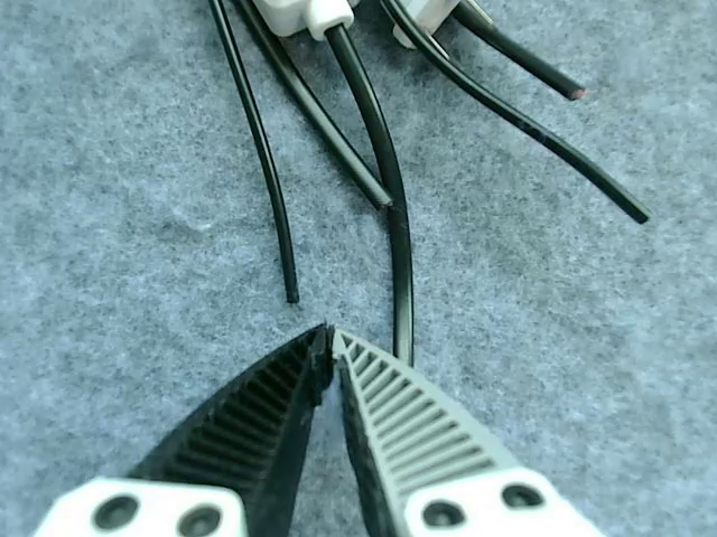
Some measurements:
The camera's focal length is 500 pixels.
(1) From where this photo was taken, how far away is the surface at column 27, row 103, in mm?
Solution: approximately 159 millimetres
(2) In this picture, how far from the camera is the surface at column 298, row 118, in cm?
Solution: approximately 16.7 centimetres
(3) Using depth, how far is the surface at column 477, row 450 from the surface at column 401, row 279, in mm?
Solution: approximately 77 millimetres
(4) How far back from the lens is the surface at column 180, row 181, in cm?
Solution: approximately 16.1 centimetres
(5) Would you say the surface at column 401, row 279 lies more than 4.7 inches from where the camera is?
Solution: yes
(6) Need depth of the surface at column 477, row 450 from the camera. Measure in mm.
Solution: approximately 89 millimetres
